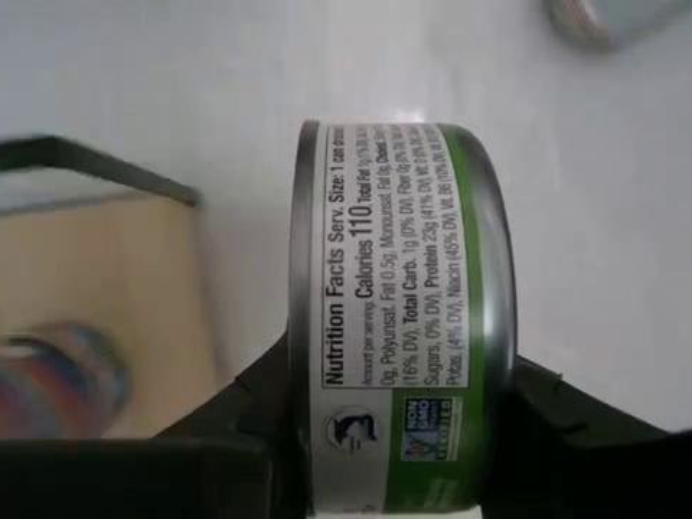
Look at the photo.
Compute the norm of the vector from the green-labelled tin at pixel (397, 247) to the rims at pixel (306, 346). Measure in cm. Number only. 2.0
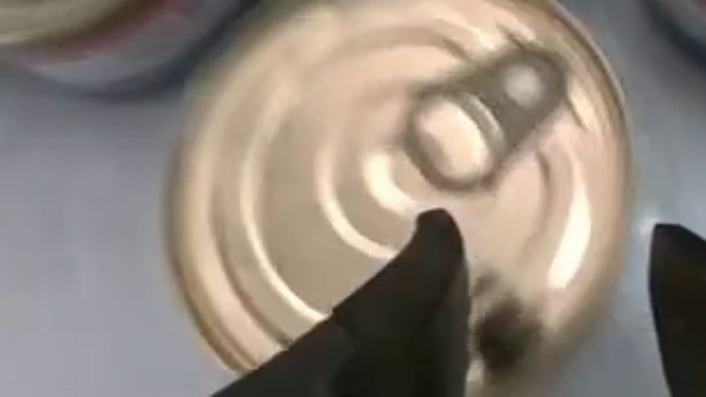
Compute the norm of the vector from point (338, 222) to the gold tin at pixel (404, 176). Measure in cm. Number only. 1.4
